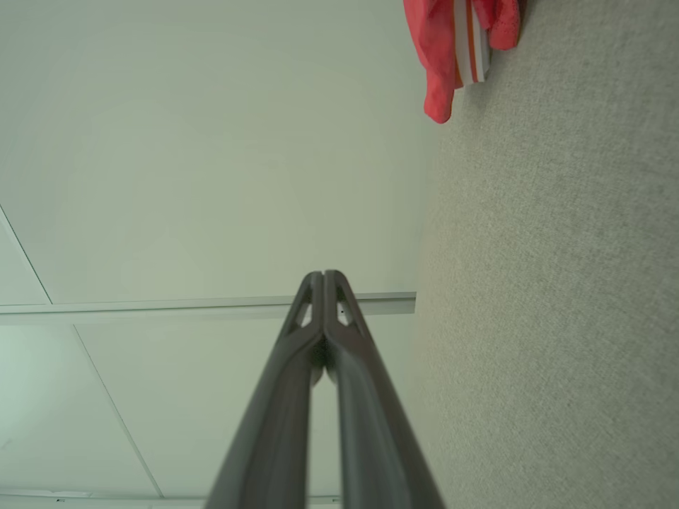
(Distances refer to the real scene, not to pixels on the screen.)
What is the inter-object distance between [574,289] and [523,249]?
0.037m

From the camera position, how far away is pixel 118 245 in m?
0.517

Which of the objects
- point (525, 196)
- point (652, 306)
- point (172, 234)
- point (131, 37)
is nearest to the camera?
point (652, 306)

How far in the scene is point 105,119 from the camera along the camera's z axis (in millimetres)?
451

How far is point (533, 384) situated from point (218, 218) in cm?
46.1

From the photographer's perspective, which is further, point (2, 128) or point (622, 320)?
point (2, 128)

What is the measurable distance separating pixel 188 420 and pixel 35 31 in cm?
75.2

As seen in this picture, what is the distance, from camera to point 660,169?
0.120 meters

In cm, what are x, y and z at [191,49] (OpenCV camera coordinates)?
(-19.0, -26.4, 43.0)

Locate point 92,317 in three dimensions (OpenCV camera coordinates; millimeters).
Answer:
(-458, 117, 610)

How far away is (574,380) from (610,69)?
0.132m

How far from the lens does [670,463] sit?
0.129 meters

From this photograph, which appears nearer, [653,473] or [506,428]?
[653,473]

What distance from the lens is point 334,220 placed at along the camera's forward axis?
22.52 inches

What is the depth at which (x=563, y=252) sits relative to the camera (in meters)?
0.166

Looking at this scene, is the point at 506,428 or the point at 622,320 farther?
the point at 506,428

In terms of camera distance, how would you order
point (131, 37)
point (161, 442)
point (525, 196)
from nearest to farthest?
point (525, 196) → point (131, 37) → point (161, 442)

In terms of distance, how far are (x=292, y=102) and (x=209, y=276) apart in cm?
29.8

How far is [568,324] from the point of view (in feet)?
0.549

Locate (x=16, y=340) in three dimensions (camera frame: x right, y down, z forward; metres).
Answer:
(-0.635, 0.170, 0.625)

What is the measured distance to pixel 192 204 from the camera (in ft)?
1.689

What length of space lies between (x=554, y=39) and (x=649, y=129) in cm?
6.5

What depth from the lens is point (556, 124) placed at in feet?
0.536
